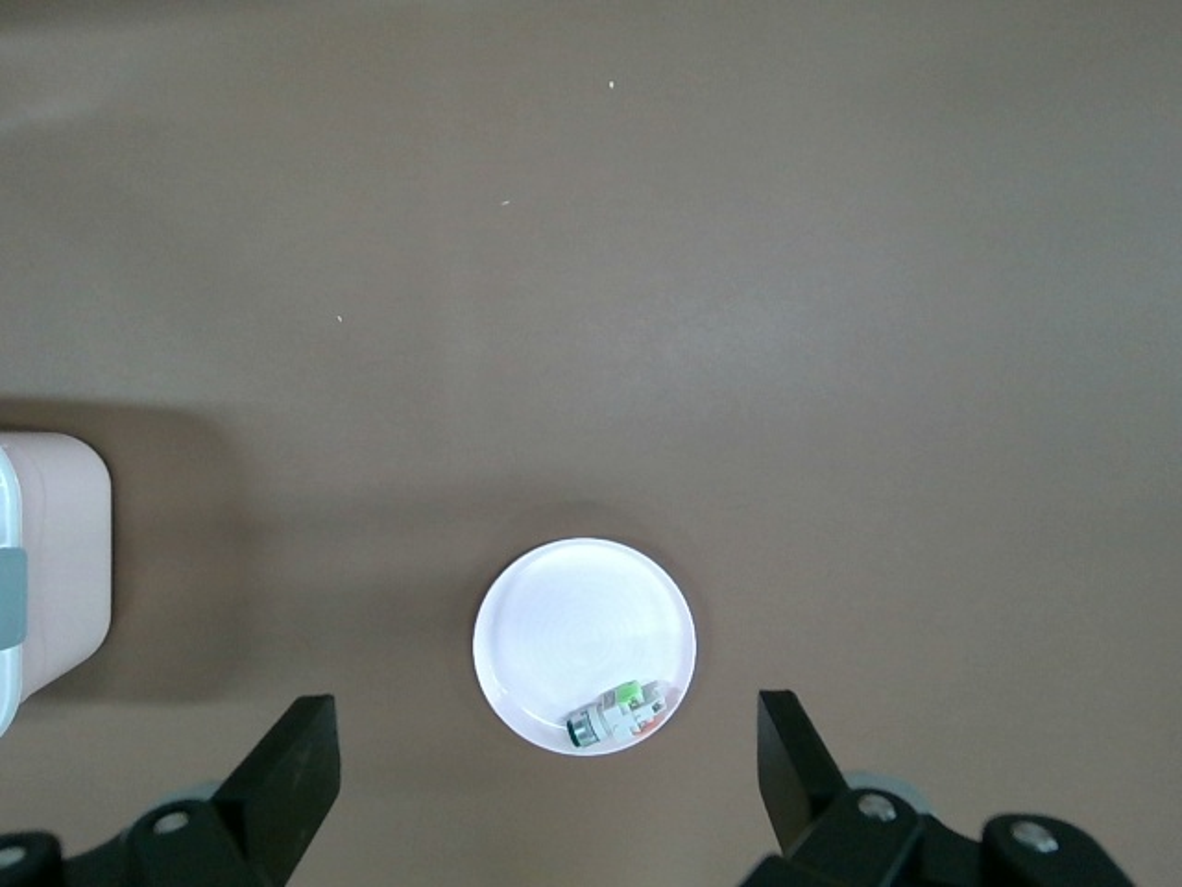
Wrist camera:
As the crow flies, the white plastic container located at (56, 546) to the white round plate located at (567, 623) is 38.5 centimetres.
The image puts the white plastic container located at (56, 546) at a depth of 51.0 centimetres.
